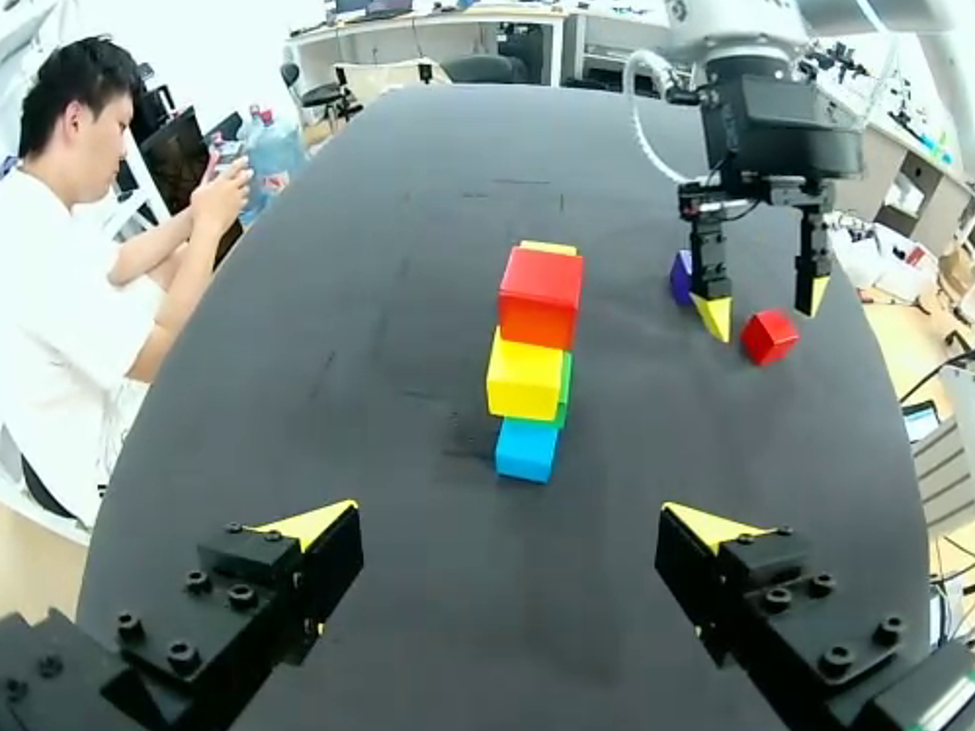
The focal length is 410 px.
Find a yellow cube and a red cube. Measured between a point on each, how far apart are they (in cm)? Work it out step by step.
Yellow cube: at (524, 374), depth ≈ 17.0 cm
Red cube: at (542, 282), depth ≈ 16.1 cm
Offset in the image plane ≈ 3.7 cm
Depth offset = 17.0 - 16.1 = 0.9 cm
Total distance = √(offset in the image plane² + depth offset²) = √(3.7² + 0.9²) = 3.8 cm
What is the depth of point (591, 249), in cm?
35.1
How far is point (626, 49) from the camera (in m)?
2.094
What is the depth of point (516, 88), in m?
0.620
